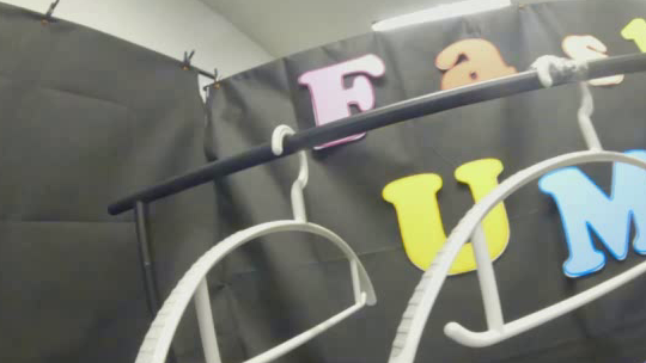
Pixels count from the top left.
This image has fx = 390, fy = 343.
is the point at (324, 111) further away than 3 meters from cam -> No
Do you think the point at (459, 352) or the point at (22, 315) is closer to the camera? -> The point at (22, 315)
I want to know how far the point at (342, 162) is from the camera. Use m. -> 1.11 meters
